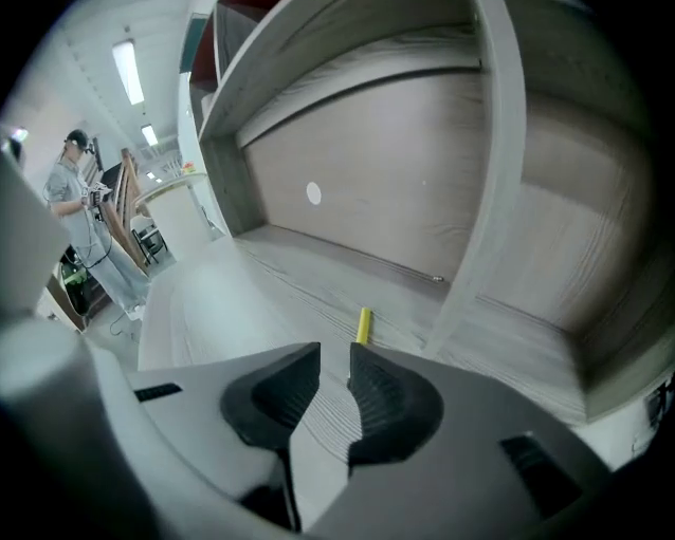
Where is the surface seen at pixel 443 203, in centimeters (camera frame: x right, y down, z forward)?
(13.3, -8.3, 16.8)

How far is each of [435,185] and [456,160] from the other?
40 millimetres

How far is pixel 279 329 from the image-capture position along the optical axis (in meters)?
0.191

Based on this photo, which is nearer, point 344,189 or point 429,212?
point 429,212

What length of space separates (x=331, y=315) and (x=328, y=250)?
16.2 centimetres

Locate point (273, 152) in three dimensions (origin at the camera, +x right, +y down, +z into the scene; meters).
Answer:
(-0.157, -0.288, 0.320)

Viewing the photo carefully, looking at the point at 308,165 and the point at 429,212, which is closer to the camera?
the point at 429,212

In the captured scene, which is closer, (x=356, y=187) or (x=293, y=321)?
(x=293, y=321)

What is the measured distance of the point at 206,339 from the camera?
0.181 meters

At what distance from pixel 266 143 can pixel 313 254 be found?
31.6 cm

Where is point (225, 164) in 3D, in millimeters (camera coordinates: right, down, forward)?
(-346, -326, 375)

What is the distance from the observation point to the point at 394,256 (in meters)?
0.265

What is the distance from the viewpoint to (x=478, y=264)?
72 millimetres

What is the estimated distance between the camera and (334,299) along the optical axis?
0.222m

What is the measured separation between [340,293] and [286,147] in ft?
1.081

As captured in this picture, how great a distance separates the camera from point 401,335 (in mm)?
166

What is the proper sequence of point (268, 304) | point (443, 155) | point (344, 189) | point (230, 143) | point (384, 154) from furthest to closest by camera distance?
point (230, 143) → point (344, 189) → point (268, 304) → point (384, 154) → point (443, 155)

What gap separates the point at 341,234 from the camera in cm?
32.6

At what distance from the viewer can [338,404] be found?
11.9 centimetres

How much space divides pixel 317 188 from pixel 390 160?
0.165m

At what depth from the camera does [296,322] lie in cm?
19.8

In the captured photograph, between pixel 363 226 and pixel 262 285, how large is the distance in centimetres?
20.8

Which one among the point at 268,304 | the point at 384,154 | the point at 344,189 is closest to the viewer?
the point at 384,154
